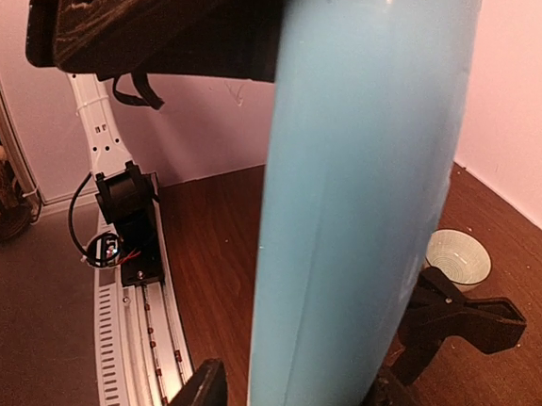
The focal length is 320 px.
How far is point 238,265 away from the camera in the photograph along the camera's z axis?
48.5cm

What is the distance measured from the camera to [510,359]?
316mm

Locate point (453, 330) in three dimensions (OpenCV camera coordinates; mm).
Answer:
(107, 76, 158)

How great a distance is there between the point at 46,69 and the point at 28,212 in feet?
1.01

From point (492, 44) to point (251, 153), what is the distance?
0.64m

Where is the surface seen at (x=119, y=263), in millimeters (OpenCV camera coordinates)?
(-247, 97, 475)

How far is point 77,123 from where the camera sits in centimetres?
56.2

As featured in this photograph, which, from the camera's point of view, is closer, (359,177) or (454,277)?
(359,177)

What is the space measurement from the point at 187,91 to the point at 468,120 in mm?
671

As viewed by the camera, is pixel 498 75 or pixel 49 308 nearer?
pixel 49 308

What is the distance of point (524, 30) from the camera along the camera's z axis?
45.6 centimetres

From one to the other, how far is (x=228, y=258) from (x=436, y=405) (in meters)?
0.37

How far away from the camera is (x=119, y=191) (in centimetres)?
42.3

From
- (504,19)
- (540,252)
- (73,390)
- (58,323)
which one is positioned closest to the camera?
(73,390)

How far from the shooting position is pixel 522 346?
1.073 ft

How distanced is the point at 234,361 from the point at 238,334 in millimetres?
39

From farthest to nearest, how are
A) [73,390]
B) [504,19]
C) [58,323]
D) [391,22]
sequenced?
[504,19] → [58,323] → [73,390] → [391,22]

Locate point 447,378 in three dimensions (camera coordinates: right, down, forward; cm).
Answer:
(21.8, 22.1, 31.6)

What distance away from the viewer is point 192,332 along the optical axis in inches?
15.49

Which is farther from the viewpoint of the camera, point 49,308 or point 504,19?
point 504,19

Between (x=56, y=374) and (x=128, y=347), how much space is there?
11.8 cm

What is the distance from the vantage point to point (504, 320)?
13.7 centimetres

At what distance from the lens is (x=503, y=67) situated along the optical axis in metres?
0.54
